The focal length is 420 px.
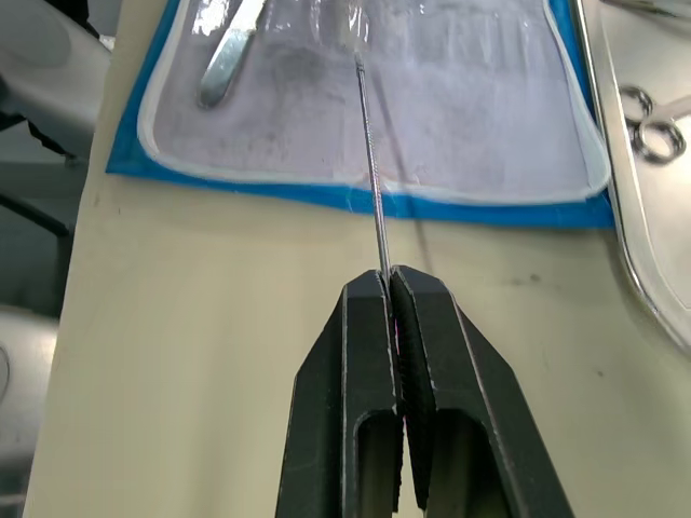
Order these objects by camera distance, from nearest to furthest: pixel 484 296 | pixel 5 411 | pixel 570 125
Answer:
pixel 484 296 < pixel 570 125 < pixel 5 411

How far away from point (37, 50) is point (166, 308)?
0.935ft

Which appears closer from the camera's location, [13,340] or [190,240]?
[190,240]

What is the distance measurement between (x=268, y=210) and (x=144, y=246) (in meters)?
0.043

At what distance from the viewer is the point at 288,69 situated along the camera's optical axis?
0.546 feet

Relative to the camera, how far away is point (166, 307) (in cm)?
13.4

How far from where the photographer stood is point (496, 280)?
0.509 ft

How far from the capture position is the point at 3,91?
0.284 metres

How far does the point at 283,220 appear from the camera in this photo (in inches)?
5.90

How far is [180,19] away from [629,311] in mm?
212

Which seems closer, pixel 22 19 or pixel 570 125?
pixel 570 125

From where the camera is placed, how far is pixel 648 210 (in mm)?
181

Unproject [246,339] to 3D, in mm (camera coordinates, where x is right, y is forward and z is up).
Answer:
(-32, 136, -27)

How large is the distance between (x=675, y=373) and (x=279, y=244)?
153mm

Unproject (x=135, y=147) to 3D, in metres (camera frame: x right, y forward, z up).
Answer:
(-0.074, 0.147, 0.038)

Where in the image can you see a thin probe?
(371, 161)

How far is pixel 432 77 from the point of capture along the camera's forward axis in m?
0.179

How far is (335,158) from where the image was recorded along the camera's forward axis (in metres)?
0.158
